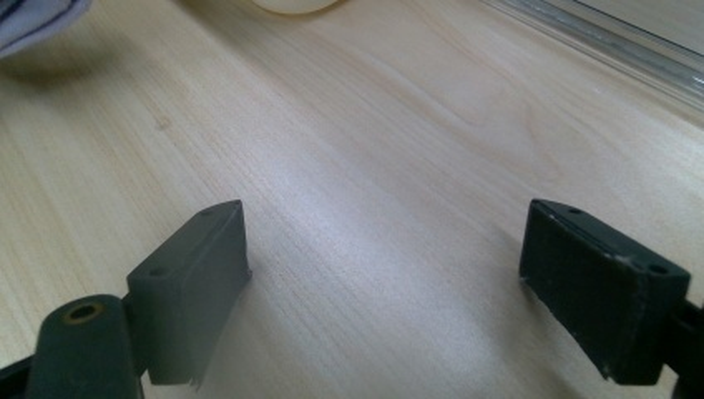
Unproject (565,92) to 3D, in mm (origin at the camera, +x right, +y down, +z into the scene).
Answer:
(80, -40, 134)

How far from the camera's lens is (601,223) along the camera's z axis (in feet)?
0.24

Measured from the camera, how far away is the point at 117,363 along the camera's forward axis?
46 mm

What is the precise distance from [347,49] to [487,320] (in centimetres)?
11.4

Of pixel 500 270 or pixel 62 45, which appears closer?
pixel 500 270

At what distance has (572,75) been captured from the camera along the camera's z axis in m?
0.14

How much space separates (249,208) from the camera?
4.44 inches

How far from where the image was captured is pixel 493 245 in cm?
10.5

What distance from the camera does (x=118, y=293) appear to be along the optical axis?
100mm

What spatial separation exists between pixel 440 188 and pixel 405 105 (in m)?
0.04

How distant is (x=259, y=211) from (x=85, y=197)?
0.06 m

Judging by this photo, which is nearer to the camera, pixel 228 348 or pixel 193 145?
pixel 228 348

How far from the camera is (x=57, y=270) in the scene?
0.343 feet

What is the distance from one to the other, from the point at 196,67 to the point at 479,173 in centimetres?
11.6

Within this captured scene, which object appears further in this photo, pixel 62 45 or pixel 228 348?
pixel 62 45

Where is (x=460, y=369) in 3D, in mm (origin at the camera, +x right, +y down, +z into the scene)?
(27, 42, 89)

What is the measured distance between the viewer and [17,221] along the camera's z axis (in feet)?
0.37
